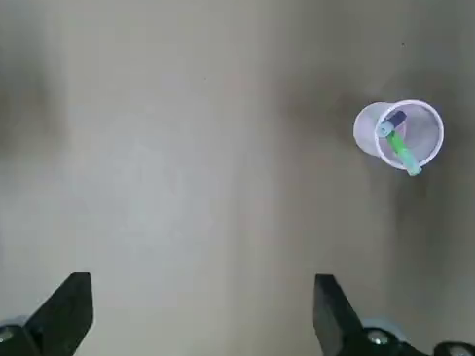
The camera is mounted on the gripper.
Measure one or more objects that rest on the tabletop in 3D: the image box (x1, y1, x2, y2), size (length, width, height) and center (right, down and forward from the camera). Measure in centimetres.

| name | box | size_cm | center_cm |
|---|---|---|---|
| white plastic cup | [353, 99, 444, 170] | [9.7, 8.5, 8.9] | [22.0, -6.6, 54.1] |

